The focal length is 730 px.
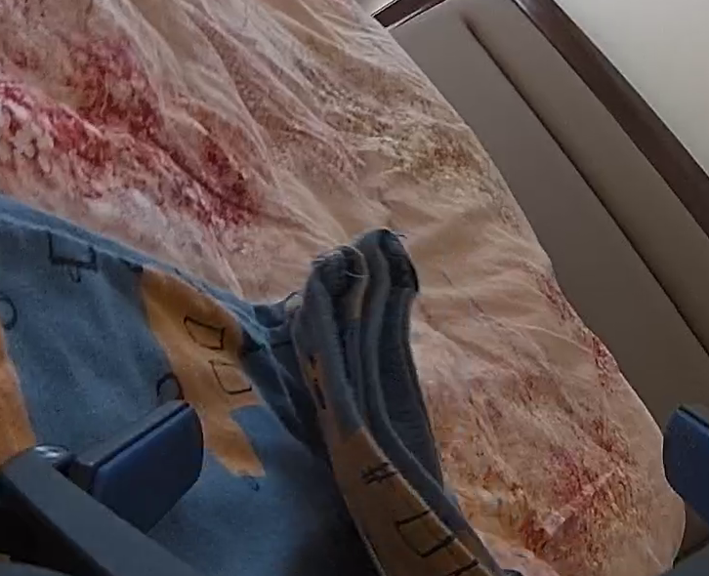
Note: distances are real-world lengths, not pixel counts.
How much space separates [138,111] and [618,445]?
0.42m

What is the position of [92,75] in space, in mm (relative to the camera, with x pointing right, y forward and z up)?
(-101, 254, 78)

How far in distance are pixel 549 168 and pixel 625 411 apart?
3.779 feet

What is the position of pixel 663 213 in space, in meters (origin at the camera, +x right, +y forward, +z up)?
(0.684, 1.501, 0.161)

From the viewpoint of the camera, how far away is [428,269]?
1.639 feet

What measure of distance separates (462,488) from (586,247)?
127.7 cm

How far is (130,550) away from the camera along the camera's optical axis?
0.254ft

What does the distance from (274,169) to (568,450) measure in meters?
0.26

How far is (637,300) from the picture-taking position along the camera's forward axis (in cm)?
145.2

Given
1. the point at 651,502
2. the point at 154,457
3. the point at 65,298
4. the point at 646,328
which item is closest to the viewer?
the point at 154,457

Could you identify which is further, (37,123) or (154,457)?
(37,123)

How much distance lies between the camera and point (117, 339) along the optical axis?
170 millimetres

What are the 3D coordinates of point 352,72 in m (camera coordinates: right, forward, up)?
(-0.004, 0.609, 0.186)

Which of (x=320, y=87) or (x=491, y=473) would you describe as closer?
(x=491, y=473)

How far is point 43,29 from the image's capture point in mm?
240

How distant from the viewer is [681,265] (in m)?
1.45

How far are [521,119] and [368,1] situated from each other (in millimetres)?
932

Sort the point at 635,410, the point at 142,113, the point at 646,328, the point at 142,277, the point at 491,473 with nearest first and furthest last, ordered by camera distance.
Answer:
the point at 142,277, the point at 142,113, the point at 491,473, the point at 635,410, the point at 646,328

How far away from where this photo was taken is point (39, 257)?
0.519 ft

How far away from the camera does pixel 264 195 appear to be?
0.34m

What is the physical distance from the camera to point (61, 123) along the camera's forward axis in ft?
0.71

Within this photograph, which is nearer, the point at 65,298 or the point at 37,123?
the point at 65,298

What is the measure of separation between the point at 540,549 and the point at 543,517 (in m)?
0.02
